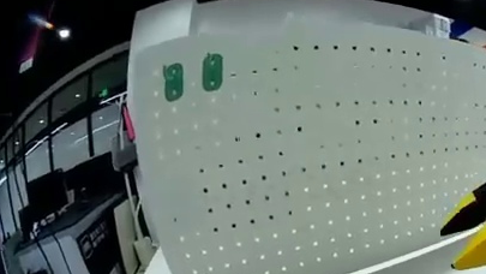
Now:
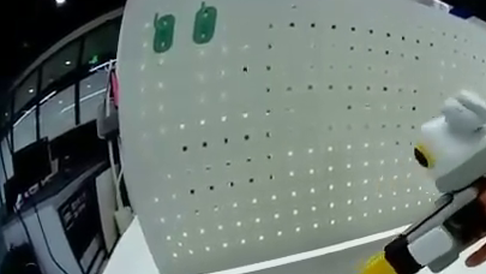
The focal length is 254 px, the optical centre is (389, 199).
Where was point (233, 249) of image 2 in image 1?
out of view
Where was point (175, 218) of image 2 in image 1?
[201, 254]
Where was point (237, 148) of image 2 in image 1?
[255, 188]
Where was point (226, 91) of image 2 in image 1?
[240, 135]
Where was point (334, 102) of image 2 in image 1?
[344, 140]
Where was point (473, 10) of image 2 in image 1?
[473, 21]
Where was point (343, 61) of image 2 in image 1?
[349, 98]
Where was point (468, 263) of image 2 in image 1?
moved
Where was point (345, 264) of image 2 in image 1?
out of view
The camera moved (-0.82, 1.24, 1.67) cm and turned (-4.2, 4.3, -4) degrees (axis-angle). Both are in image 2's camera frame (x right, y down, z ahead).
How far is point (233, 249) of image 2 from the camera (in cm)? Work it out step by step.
Same point in image 1: out of view, so can't triangulate
Estimated depth ~ 28.0 cm
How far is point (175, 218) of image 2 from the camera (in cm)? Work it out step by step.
Same point in image 1: (201, 254)
Lens distortion: too large to triangulate
Estimated depth ~ 22.4 cm
